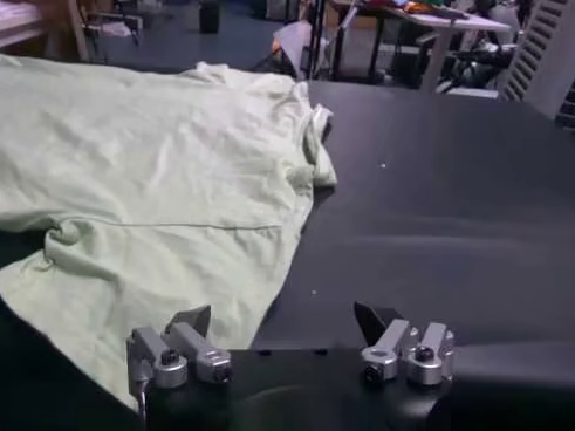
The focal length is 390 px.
The picture puts the T-shirt near [123, 165] at a depth of 38.3 centimeters.
The picture puts pixel [131, 91] at a depth of 55.9 centimeters.
The picture puts pixel [274, 155] at a depth of 41.2 centimeters.
The picture puts pixel [116, 321] at a depth of 22.1 centimeters.
The picture puts pixel [321, 122] at a depth of 48.3 centimeters.
The picture puts pixel [27, 42] at a depth of 112.2 centimeters.
Out of pixel [175, 178] and pixel [513, 165], closest to the camera is pixel [175, 178].
Between pixel [321, 122] and the T-shirt near [123, 165], the distance is 24.0 centimeters.
